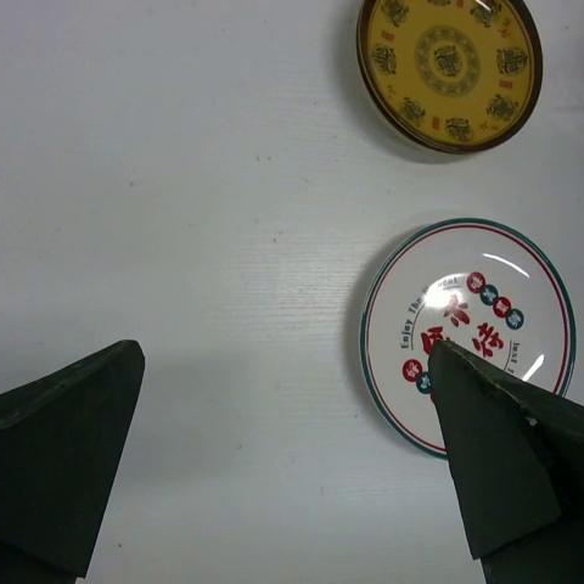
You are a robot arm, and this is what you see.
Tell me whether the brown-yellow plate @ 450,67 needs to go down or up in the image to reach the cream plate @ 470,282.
down

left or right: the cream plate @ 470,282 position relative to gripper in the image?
right

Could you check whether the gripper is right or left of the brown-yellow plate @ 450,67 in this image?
left

